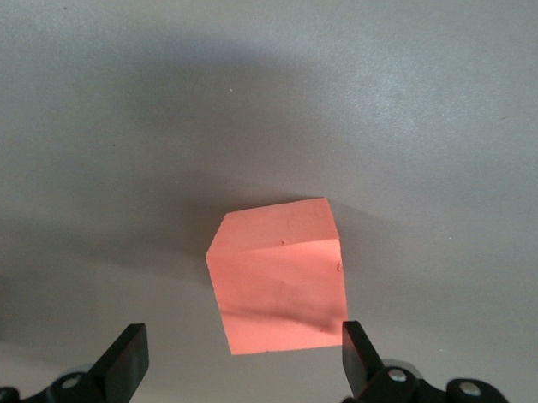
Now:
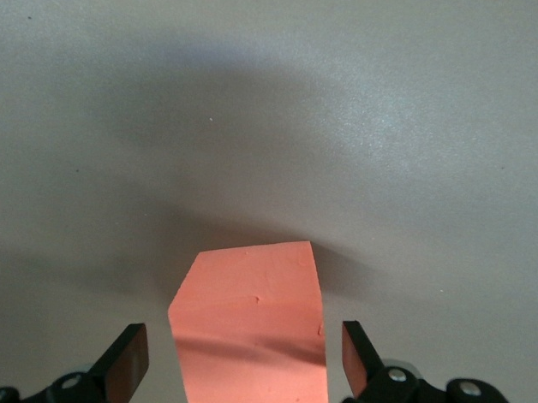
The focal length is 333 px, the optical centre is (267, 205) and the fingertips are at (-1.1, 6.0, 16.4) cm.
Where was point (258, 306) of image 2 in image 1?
[283, 247]
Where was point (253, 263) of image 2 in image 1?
[275, 217]
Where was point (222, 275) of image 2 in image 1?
[250, 229]
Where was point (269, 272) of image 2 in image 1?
[291, 222]
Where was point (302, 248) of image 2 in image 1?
[320, 203]
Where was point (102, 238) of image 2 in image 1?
[138, 206]
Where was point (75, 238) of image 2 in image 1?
[114, 208]
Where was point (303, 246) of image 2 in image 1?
[320, 202]
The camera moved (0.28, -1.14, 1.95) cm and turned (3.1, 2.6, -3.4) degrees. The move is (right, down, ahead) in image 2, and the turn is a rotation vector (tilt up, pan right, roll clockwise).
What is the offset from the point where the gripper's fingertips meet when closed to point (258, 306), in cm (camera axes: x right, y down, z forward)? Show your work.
Same point in image 1: (283, 247)
Lens distortion: small
Without the rotation = (283, 247) rotated by (-3.1, -2.6, 3.4) degrees = (265, 266)
Disparity in y = 266 − 306 = -40 px
Pixels from centre = 266 − 205 = 61 px
Depth = (focal length × move down − pixels from centre × move ahead) / disparity = (333 × (-1.14) − 61 × 1.95) / (-40) = (-379.62 − 118.95) / (-40) = -498.57 / (-40) = 12.5 cm
Right of the camera = (x − centre x) × depth / focal length = (258 − 267) × 12.5 / 333 = -0.3 cm
Down from the camera = (y − centre y) × depth / focal length = (306 − 205) × 12.5 / 333 = 3.8 cm
Offset = (right, down, depth) − fingertips = (-0.3, 3.8, 12.5) − (-1.1, 6.0, 16.4) = (0.8, -2.2, -3.9) cm
Between the fingers? no
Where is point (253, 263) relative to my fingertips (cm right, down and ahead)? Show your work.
Same point in image 1: (275, 217)
Lens distortion: small
Without the rotation = (275, 217) rotated by (-3.1, -2.6, 3.4) degrees = (259, 235)
Disparity in y = 235 − 263 = -28 px
Pixels from centre = 235 − 205 = 30 px
Depth = (focal length × move down − pixels from centre × move ahead) / disparity = (333 × (-1.14) − 30 × 1.95) / (-28) = (-379.62 − 58.5) / (-28) = -438.12 / (-28) = 15.6 cm
Right of the camera = (x − centre x) × depth / focal length = (253 − 267) × 15.6 / 333 = -0.7 cm
Down from the camera = (y − centre y) × depth / focal length = (263 − 205) × 15.6 / 333 = 2.7 cm
Offset = (right, down, depth) − fingertips = (-0.7, 2.7, 15.6) − (-1.1, 6.0, 16.4) = (0.4, -3.3, -0.8) cm
Between the fingers? no
